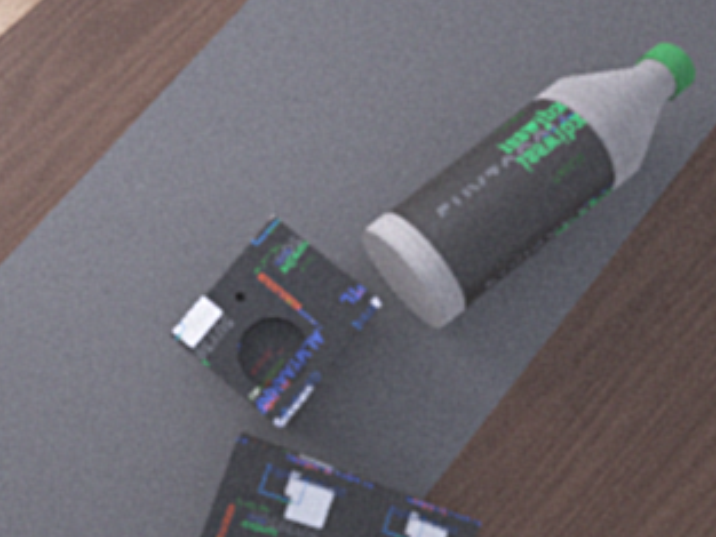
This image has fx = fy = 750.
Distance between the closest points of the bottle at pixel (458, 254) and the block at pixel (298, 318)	0.020 metres
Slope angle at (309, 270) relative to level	0 deg
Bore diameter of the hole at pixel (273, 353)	0.036 metres
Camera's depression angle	78 deg
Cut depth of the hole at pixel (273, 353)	0.010 metres
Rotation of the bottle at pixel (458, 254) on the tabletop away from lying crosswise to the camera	39 deg
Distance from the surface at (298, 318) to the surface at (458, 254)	0.087 metres
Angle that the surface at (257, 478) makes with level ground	26 deg
